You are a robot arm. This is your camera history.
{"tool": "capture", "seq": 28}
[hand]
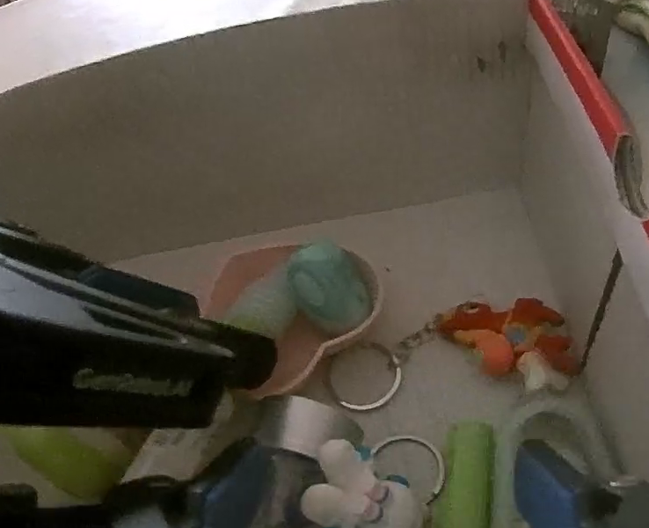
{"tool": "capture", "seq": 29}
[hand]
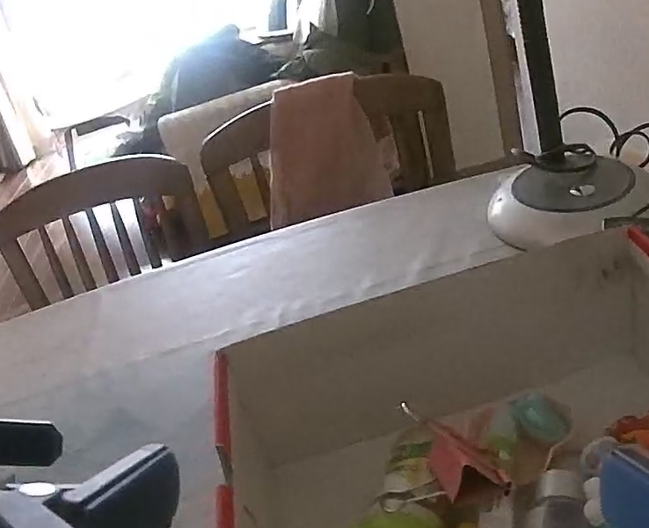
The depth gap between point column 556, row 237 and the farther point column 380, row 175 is 63.1 centimetres.
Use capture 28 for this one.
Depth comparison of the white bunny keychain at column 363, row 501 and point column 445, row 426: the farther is point column 445, row 426.
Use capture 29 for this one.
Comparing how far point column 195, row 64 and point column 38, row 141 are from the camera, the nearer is point column 195, row 64.
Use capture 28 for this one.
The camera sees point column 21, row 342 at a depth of 9.2 centimetres.
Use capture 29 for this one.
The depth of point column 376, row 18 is 206.3 centimetres.
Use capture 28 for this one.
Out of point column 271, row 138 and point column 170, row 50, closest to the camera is point column 170, row 50.
